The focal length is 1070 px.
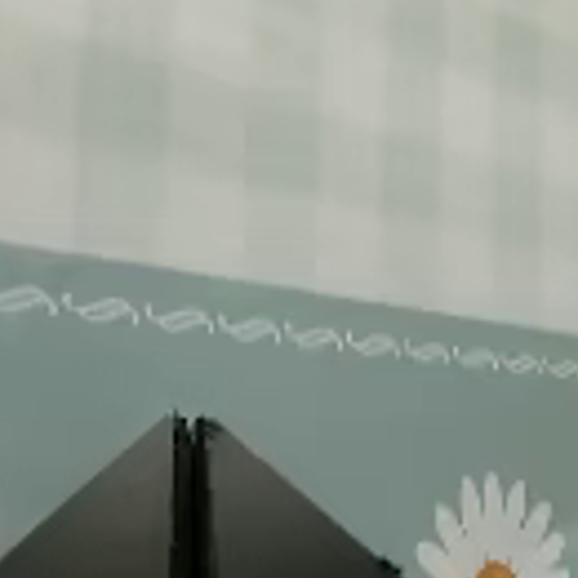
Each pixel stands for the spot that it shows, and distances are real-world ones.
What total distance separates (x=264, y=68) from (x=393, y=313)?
0.407 feet

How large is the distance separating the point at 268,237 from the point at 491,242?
14.2cm

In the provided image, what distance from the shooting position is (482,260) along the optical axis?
52.7 cm

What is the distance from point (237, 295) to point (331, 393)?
0.06 meters

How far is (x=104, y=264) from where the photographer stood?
1.269 ft

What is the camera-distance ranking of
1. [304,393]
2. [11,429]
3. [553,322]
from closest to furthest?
1. [11,429]
2. [304,393]
3. [553,322]

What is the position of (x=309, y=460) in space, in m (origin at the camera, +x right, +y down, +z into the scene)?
(0.008, 0.071, 0.444)

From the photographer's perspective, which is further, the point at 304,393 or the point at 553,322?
the point at 553,322

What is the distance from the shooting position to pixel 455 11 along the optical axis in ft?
1.72

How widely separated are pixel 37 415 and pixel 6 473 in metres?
0.02

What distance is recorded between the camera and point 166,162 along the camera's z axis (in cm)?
40.8

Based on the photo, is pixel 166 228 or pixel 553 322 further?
pixel 553 322

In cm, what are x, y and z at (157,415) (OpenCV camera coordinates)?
(-4.9, 4.7, 39.7)

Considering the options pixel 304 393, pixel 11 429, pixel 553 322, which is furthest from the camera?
pixel 553 322

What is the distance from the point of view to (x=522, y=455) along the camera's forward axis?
53.5cm

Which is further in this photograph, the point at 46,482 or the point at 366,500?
the point at 366,500

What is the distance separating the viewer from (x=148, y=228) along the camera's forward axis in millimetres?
400

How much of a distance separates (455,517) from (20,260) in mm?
246

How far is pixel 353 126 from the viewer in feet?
1.56

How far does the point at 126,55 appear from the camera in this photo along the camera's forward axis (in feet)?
1.31

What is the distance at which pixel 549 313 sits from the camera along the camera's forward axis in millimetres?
559

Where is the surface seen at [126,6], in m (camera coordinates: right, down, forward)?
(-0.061, -0.107, 0.400)
